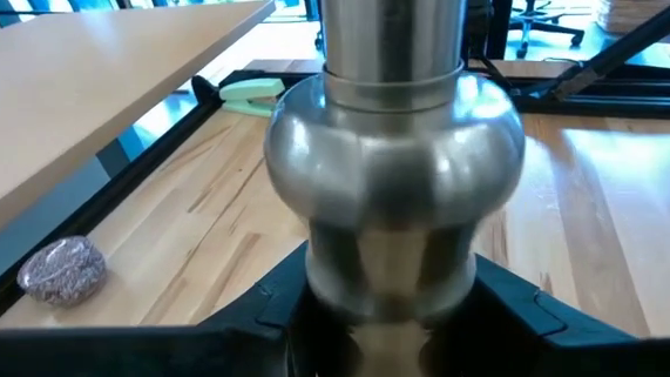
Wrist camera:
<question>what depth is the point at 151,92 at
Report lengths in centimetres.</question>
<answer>~57.8 centimetres.</answer>
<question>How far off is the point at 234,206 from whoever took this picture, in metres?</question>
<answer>~0.457 metres.</answer>
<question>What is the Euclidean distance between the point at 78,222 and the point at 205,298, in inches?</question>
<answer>~8.2 inches.</answer>
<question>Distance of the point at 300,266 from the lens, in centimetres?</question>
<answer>~8.5 centimetres.</answer>
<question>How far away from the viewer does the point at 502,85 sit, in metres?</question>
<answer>~0.564 metres.</answer>
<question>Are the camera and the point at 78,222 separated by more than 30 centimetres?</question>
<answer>Yep.</answer>
